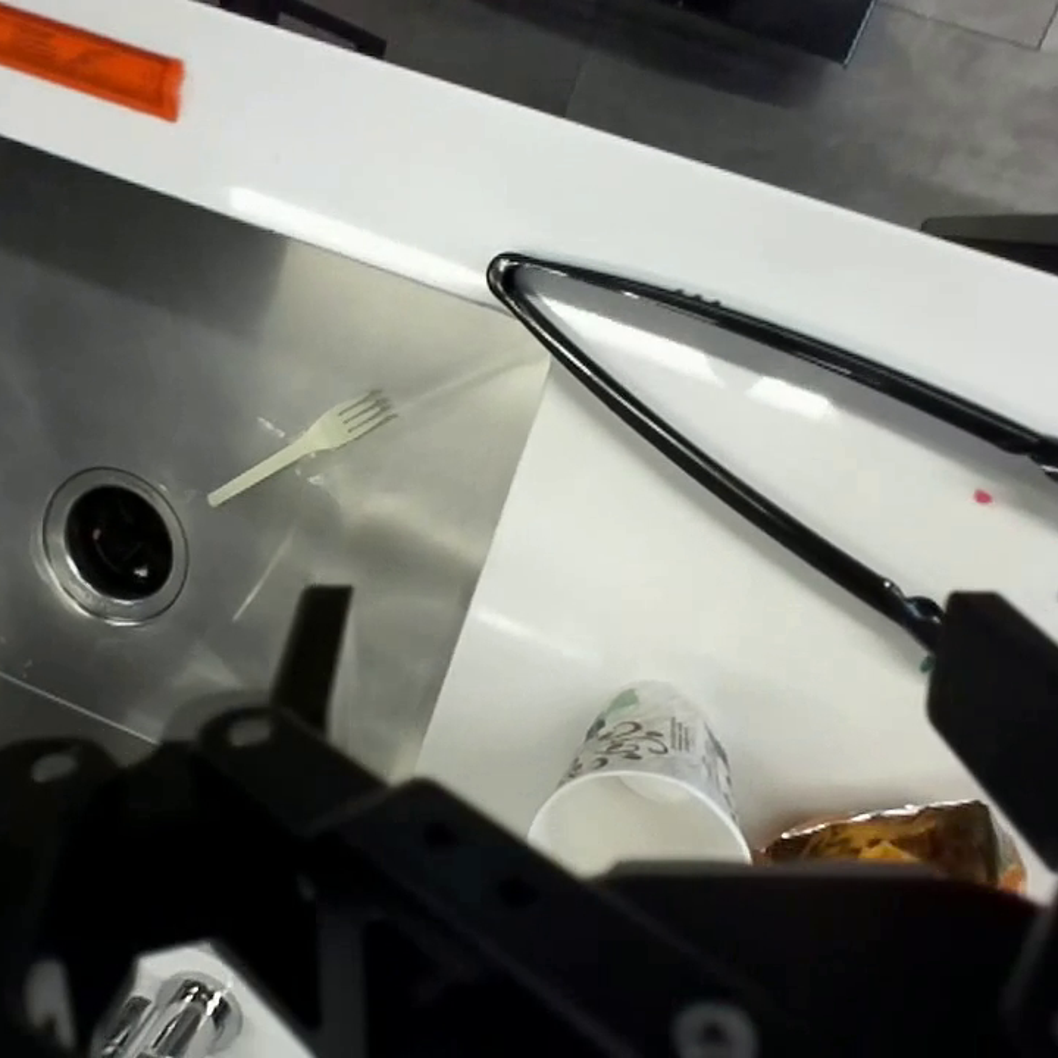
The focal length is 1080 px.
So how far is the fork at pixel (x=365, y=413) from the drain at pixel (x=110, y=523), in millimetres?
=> I'd say 223 millimetres.
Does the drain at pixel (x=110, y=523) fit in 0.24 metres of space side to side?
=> yes
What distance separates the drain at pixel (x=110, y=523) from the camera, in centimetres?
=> About 79.1 centimetres from the camera.
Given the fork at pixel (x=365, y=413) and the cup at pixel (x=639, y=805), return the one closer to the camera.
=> The cup is in front.
